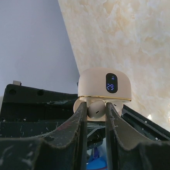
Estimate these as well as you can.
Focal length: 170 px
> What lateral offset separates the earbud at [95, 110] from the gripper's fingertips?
left: 0.2 cm
